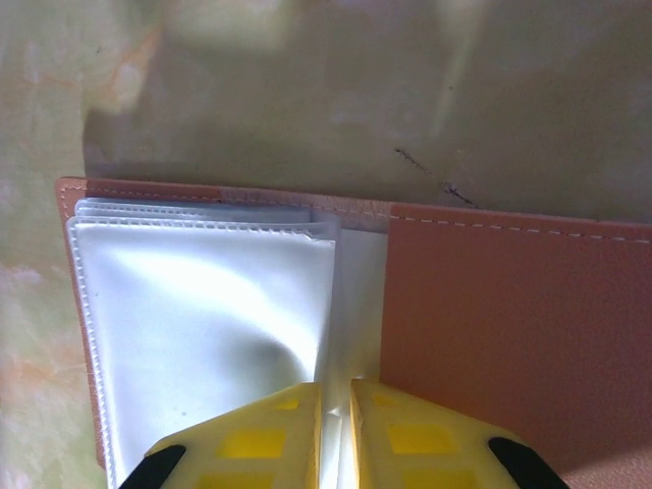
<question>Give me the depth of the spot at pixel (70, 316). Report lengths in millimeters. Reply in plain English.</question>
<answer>From where the picture was taken, the spot at pixel (70, 316) is about 142 mm away.</answer>
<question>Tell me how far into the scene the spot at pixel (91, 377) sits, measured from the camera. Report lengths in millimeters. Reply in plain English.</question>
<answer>The distance between the lens and the spot at pixel (91, 377) is 144 mm.</answer>
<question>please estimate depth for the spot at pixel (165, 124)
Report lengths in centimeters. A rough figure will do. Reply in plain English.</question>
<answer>Seen from the camera, the spot at pixel (165, 124) lies at a depth of 10 cm.</answer>
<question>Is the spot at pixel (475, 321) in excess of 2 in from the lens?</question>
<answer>yes</answer>
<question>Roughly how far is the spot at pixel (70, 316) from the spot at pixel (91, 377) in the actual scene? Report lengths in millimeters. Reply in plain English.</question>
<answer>As the crow flies, the spot at pixel (70, 316) to the spot at pixel (91, 377) is 24 mm.</answer>
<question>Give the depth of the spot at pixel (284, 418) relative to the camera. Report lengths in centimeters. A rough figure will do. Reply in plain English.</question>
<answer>The depth of the spot at pixel (284, 418) is 7 cm.</answer>
